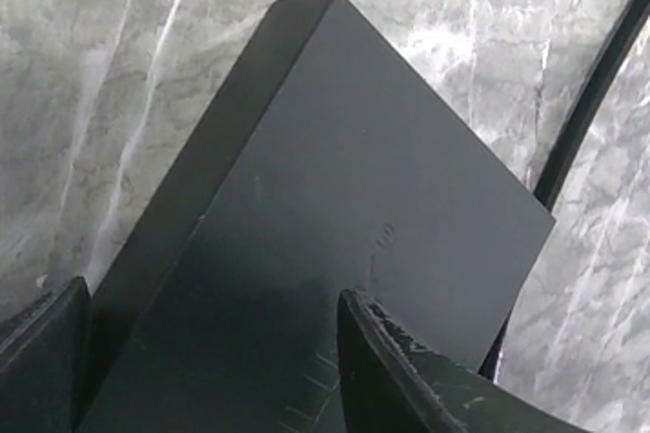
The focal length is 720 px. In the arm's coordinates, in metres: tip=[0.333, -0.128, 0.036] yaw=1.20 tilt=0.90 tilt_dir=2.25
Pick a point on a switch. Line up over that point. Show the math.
Switch: at (335, 197)
Spot straight below the gripper: (213, 304)
Error right in the picture ≈ 0.028 m
Error up in the picture ≈ 0.023 m
Picture right, in the arm's axes = (cos(yaw), sin(yaw)) = (cos(1.20), sin(1.20)) = (0.362, 0.932)
Picture up, in the arm's axes = (-sin(yaw), cos(yaw)) = (-0.932, 0.362)
Move = error right × picture right + error up × picture up = 0.028 × (0.362, 0.932) + 0.023 × (-0.932, 0.362) = (-0.011, 0.034) m
Target = tip + move = (0.333, -0.128) + (-0.011, 0.034) = (0.322, -0.094) m
Distance to move = √((-0.011)² + 0.034²) = 0.036 m
Lined up before moving (within 0.02 m)? 0.036 ≥ 0.02, so no
